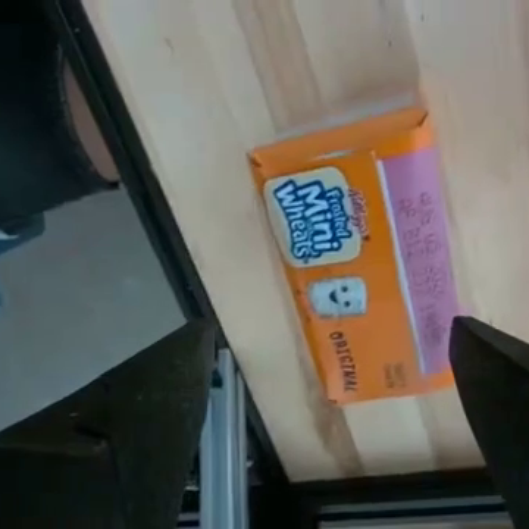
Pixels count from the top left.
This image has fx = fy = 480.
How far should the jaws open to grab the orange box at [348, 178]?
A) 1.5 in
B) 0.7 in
A)
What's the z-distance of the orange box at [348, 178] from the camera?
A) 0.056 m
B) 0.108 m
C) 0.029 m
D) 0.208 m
B)
